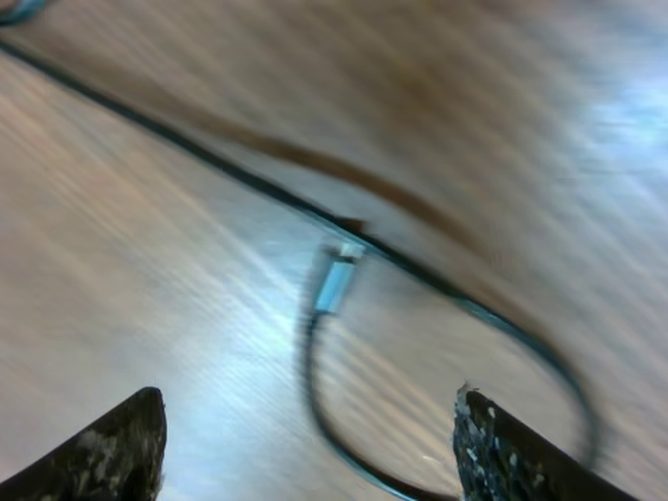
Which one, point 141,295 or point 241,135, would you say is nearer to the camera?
point 241,135

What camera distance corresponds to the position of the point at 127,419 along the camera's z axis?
0.077m

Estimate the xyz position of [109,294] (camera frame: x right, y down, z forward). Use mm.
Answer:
(-97, 19, 190)

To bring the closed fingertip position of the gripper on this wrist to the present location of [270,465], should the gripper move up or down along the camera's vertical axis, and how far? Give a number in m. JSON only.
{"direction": "down", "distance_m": 0.067}

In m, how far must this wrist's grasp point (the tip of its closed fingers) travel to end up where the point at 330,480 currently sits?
0.128

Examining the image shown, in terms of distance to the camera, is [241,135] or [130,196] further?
[130,196]

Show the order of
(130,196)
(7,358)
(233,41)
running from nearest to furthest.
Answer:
1. (233,41)
2. (130,196)
3. (7,358)

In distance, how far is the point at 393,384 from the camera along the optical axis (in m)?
0.165

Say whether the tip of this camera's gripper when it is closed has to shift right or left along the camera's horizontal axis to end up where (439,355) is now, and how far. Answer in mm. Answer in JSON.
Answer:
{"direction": "right", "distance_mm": 40}

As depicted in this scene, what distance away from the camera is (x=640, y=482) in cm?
15.3

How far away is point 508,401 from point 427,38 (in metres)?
0.116

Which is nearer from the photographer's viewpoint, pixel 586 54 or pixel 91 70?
pixel 586 54

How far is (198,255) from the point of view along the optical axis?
16.5 centimetres

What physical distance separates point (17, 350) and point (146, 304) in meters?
0.110

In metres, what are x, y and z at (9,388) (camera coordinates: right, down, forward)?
(-0.193, 0.082, 0.257)

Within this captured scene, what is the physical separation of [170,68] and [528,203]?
110 mm

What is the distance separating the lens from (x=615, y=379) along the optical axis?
138 mm

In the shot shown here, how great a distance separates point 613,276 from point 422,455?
3.91 inches

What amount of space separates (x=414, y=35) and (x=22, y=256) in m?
0.191

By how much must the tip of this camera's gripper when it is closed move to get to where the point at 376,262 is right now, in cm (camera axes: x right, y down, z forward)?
(1.8, -3.0, 4.9)

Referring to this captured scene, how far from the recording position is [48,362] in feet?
0.759

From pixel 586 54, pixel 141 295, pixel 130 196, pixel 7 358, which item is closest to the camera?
pixel 586 54

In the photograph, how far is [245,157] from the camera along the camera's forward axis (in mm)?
141

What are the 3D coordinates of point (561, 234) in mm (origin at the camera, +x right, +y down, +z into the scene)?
(61, -4, 123)

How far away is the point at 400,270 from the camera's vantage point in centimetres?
14.3

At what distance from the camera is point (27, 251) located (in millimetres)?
195

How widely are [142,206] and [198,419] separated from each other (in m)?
0.108
